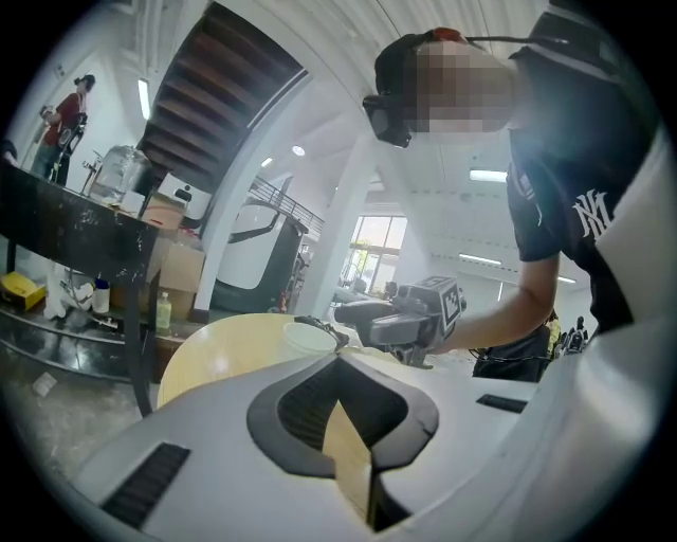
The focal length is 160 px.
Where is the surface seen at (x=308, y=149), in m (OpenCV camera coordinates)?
(-1.204, -4.597, 4.966)

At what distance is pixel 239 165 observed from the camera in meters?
1.07

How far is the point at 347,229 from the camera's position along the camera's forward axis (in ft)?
4.83

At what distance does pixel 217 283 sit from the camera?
112.8 centimetres

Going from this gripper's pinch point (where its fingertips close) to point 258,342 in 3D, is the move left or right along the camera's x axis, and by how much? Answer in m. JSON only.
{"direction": "left", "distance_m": 0.153}

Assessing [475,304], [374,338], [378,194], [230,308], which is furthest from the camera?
[378,194]

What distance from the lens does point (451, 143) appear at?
1.43m

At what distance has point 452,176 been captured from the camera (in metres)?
1.94

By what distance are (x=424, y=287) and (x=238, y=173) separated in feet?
4.49

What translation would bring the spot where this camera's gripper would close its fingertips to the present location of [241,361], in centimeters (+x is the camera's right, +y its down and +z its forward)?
(-14.5, 6.7, 7.5)

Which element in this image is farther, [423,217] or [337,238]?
[423,217]

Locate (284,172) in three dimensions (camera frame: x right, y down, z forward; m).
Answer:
(-2.426, -4.362, 5.924)

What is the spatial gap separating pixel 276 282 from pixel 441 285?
1465 millimetres

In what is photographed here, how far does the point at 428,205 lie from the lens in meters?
2.62

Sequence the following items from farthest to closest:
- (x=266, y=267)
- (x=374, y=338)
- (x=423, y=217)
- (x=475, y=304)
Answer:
(x=475, y=304), (x=423, y=217), (x=266, y=267), (x=374, y=338)

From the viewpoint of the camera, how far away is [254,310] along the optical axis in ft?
4.36

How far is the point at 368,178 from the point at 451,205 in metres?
1.80

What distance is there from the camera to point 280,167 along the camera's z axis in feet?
18.77

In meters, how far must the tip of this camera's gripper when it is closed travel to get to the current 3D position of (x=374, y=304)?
0.16

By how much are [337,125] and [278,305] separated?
5.09 metres

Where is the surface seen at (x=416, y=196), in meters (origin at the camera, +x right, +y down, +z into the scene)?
(1.424, -1.479, 2.695)

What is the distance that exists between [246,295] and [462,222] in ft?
13.46

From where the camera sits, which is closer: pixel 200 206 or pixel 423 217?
pixel 200 206

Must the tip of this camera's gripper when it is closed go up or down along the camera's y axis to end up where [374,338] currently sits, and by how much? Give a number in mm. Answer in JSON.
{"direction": "down", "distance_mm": 22}

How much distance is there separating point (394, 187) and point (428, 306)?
2.76 meters

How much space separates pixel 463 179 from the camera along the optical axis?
1884 mm

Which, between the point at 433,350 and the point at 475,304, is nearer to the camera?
the point at 433,350
